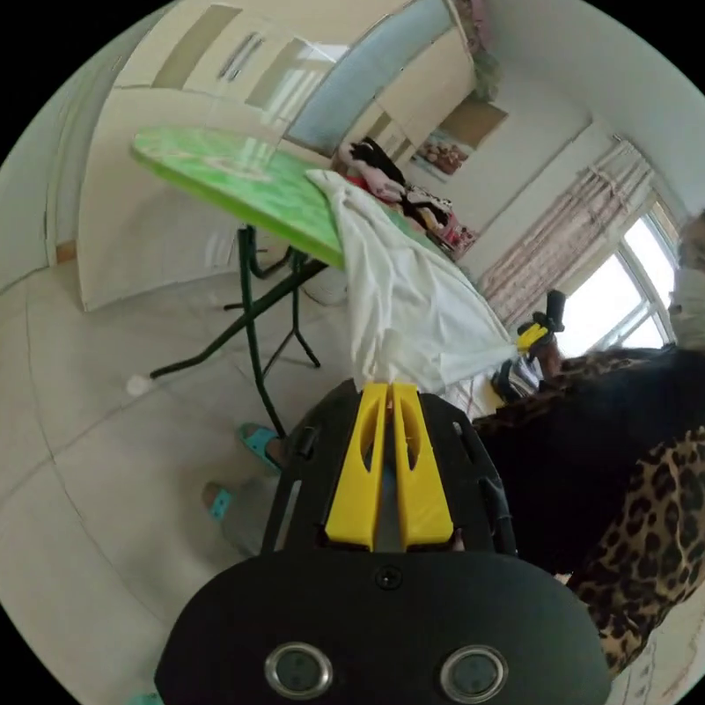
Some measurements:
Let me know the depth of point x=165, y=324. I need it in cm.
About 112.5cm.

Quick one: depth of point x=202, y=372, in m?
Estimated at 1.074m.

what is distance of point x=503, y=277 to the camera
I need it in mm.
It's 2041mm away.

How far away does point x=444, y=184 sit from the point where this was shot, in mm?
I'd estimate 2252mm.

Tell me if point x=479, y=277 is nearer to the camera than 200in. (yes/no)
yes

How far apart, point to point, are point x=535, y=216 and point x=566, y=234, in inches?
14.5in

